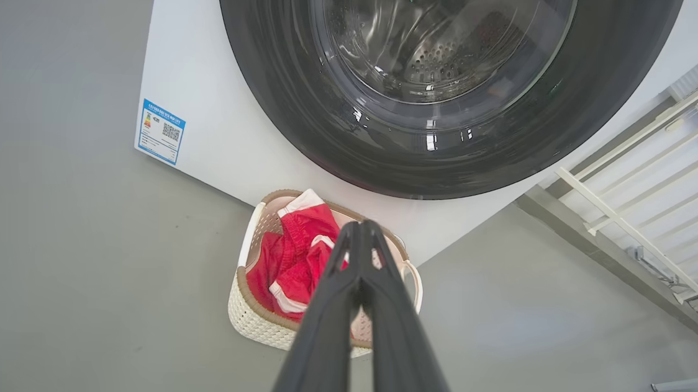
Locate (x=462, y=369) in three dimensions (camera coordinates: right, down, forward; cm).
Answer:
(27.0, 41.5, 68.8)

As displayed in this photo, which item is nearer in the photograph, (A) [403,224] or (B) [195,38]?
(B) [195,38]

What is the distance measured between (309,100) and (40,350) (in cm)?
44.0

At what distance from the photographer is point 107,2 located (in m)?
0.667

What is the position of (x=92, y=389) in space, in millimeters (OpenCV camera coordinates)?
(-295, 223, 333)

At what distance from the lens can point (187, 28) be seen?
39.3cm

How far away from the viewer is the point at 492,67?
395mm

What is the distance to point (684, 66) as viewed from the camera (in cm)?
31.0

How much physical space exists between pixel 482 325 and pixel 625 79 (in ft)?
2.362

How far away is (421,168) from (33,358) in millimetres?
530

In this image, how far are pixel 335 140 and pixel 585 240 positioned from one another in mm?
1653

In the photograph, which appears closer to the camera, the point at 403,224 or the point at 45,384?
the point at 45,384

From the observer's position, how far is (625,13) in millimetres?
293

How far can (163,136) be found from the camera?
1.675 feet

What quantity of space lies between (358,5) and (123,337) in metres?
0.511

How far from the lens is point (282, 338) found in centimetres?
43.0

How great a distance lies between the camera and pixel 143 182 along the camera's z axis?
1.652 ft

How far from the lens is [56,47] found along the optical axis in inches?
21.18

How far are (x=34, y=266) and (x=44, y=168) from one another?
150mm

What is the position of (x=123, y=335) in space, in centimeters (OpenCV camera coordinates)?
(-28.8, 17.9, 38.0)
